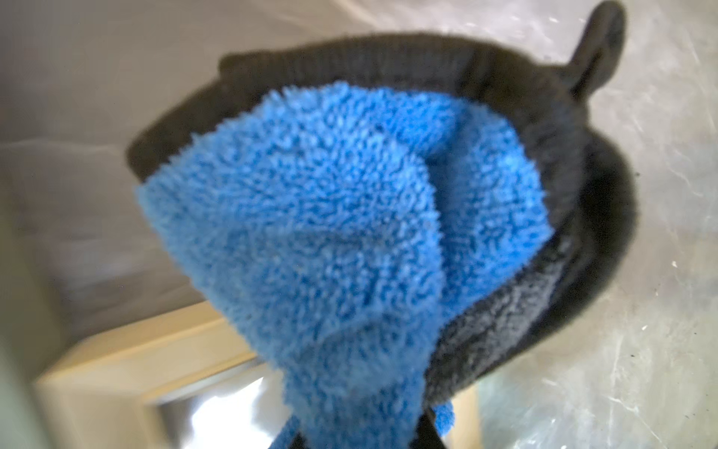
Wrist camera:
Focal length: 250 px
Question: How far do you reckon the spot at (x=68, y=350) is from the spot at (x=151, y=392), in cm? Round it.
Answer: 3

Question: The spot at (x=73, y=221) — depth, in cm? Round it.
Answer: 8

Question: What's the range from the camera to the spot at (x=125, y=26), in cm? Round it.
Answer: 8

Question: So how far away from us is the spot at (x=68, y=350) in this picture, in cm? Round it.
Answer: 8

